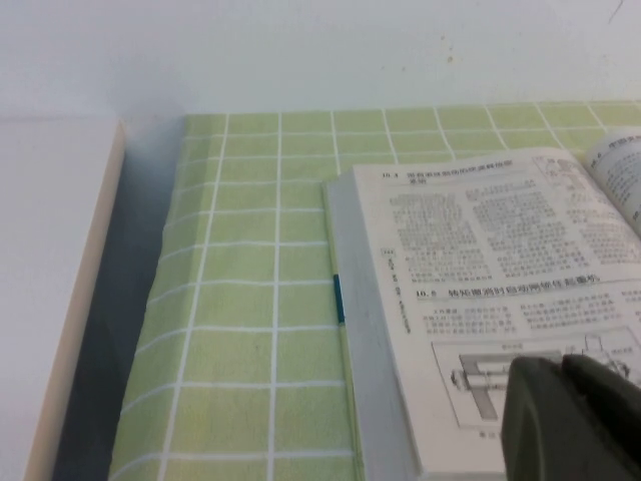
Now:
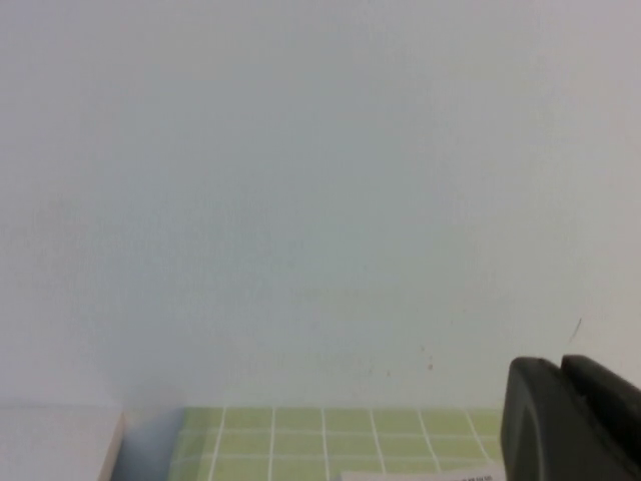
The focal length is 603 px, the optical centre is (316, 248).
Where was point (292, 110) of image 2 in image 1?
out of view
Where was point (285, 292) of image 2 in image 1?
out of view
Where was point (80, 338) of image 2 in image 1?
[57, 38]
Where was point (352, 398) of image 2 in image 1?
[363, 98]
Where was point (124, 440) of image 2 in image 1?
[128, 151]
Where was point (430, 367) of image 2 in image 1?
[450, 58]
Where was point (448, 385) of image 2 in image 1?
[468, 78]
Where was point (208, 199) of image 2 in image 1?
out of view
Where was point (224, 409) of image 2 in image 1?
[227, 116]
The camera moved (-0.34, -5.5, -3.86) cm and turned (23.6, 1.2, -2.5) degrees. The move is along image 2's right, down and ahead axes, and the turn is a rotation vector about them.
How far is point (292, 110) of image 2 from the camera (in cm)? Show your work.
In image 1: out of view, so can't triangulate
Estimated depth ≈ 56.0 cm
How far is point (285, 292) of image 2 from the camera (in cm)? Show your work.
In image 1: out of view, so can't triangulate
Estimated depth ≈ 61.6 cm
